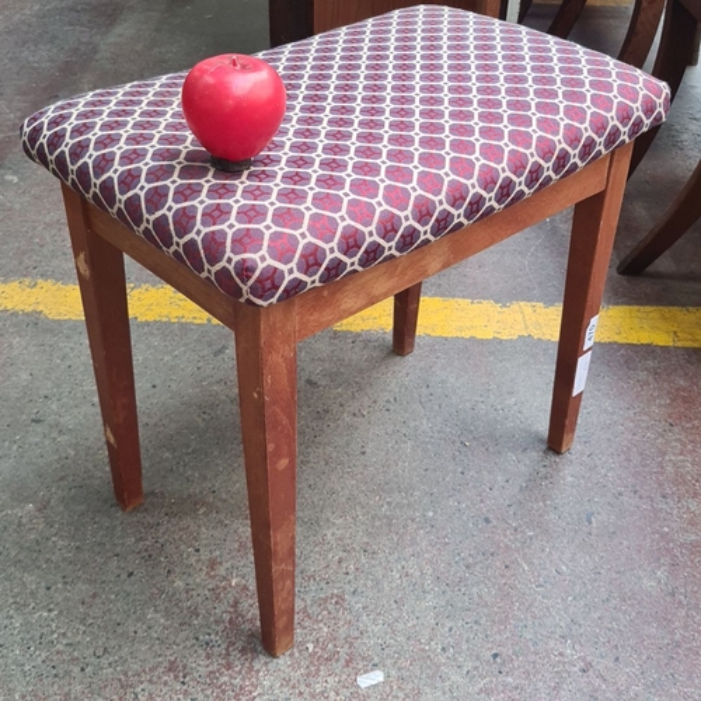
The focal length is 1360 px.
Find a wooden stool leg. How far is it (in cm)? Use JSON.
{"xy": [271, 460], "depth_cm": 109.8}
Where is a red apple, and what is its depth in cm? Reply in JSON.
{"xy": [233, 107], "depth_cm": 99.5}
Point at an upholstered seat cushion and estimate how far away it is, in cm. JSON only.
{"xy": [354, 146], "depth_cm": 108.3}
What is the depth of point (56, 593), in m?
1.298
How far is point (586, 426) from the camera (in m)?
1.522
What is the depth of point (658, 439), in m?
1.502
